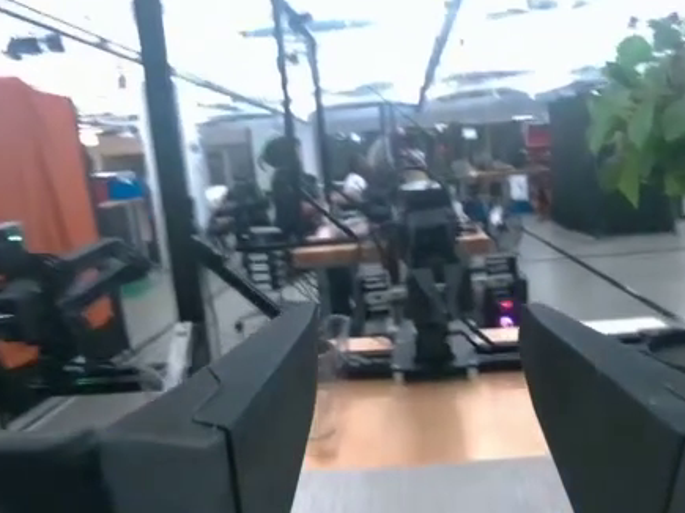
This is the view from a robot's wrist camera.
Operator: From this vantage point, how far off is the spot at (x=13, y=321) in m?
Robot: 0.69
Operator: From this vantage point, how far off is the spot at (x=333, y=54) in m?
Robot: 4.16
Operator: From this vantage point, how far off is the spot at (x=506, y=125) in m?
Robot: 4.52
Operator: From this vantage point, how far off is the spot at (x=624, y=431) in m?
Robot: 0.07
Operator: From this vantage point, how far off is the spot at (x=339, y=243) in m?
Robot: 2.11
Operator: From this vantage point, how far off is the spot at (x=510, y=175) in m?
Robot: 4.58
